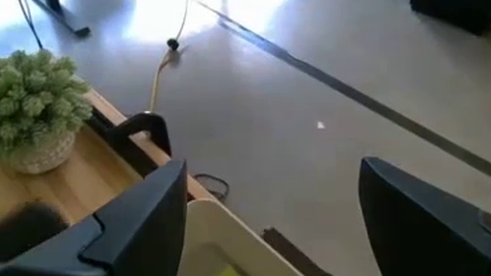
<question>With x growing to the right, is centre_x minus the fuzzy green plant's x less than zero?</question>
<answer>no</answer>
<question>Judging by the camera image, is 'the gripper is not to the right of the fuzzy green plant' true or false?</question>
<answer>false</answer>
